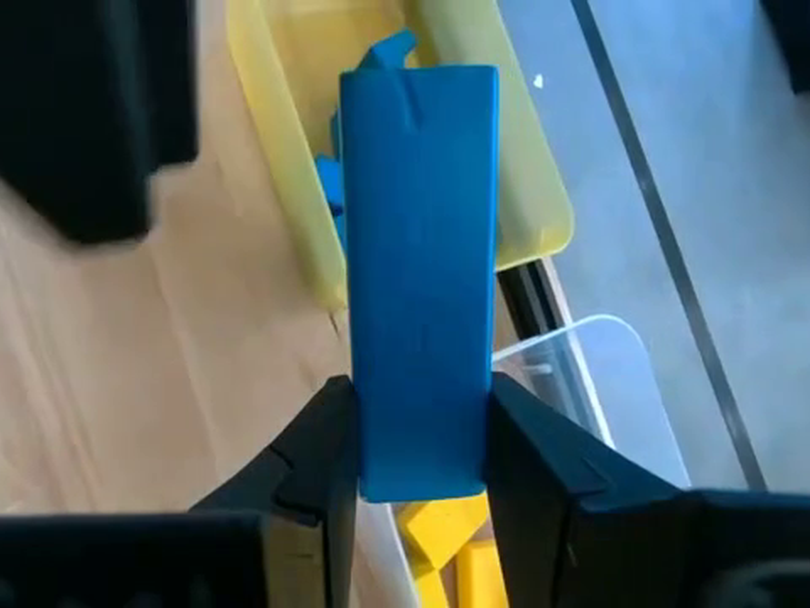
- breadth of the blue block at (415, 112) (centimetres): 2
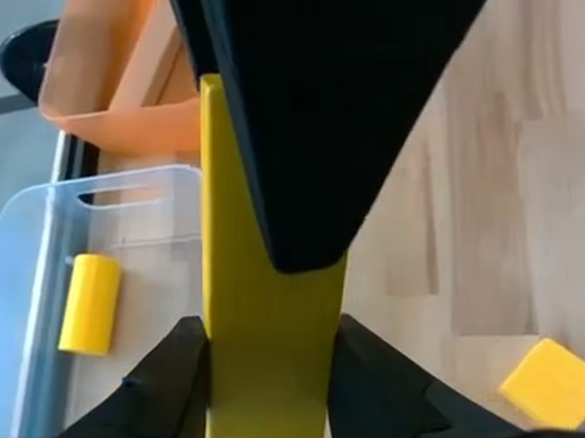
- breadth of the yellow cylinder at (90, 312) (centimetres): 3
